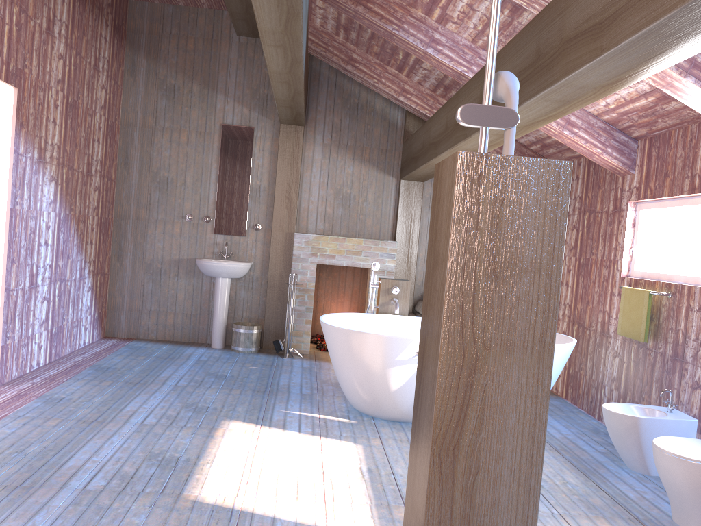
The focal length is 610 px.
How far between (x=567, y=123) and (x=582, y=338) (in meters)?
1.88

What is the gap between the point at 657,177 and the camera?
170 inches

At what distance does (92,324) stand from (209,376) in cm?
178

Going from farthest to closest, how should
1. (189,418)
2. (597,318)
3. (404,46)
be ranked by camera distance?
(597,318)
(404,46)
(189,418)

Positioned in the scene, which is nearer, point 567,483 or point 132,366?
point 567,483

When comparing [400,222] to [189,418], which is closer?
[189,418]

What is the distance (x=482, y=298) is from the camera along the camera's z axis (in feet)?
4.36

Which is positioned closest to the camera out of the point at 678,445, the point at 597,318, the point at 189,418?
the point at 678,445

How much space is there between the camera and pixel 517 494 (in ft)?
4.44

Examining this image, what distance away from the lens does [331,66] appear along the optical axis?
6680 millimetres

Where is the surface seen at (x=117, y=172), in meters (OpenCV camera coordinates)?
(-2.52, -0.98, 6.57)

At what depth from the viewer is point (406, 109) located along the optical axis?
264 inches

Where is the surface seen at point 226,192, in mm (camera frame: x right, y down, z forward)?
(-1357, -766, 6628)

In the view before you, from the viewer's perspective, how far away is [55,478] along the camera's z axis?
2.93 meters

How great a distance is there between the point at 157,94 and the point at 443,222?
590 cm

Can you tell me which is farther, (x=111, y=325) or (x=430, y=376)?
(x=111, y=325)

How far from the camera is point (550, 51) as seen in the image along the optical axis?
2604 mm

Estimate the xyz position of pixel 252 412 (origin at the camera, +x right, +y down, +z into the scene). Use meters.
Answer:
(-0.69, 1.05, 4.28)

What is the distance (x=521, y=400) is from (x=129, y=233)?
5.98 metres

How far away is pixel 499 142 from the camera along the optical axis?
393cm

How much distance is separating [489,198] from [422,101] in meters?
4.98

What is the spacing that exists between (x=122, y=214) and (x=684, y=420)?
5556mm

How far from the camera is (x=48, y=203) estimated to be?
196 inches
